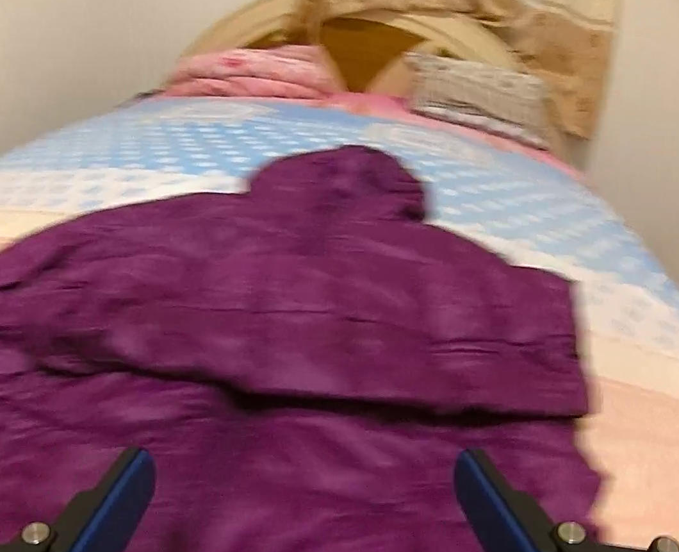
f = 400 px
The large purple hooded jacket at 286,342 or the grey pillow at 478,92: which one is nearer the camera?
large purple hooded jacket
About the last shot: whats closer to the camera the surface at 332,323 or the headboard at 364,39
surface at 332,323
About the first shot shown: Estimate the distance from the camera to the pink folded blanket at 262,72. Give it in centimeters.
122.3
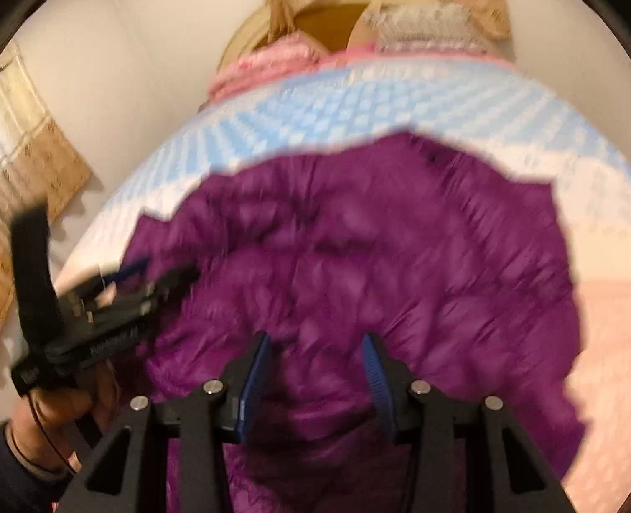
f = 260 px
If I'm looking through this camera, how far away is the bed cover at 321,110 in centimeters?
46.0
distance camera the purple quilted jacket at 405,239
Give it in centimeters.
15.2
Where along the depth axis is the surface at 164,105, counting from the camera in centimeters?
159.5
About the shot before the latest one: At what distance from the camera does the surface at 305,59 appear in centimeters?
141.9
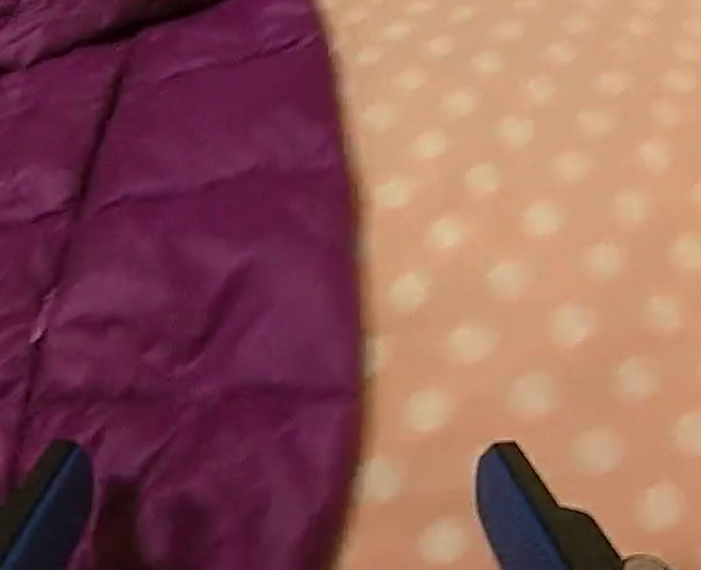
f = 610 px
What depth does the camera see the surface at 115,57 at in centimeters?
20.0
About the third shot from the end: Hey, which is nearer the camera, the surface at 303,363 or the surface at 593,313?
surface at 303,363
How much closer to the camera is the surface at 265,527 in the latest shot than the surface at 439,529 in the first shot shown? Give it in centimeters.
2.4
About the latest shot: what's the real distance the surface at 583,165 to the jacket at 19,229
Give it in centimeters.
16.0
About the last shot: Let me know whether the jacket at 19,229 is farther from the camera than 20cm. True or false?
False
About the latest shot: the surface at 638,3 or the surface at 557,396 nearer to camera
surface at 557,396
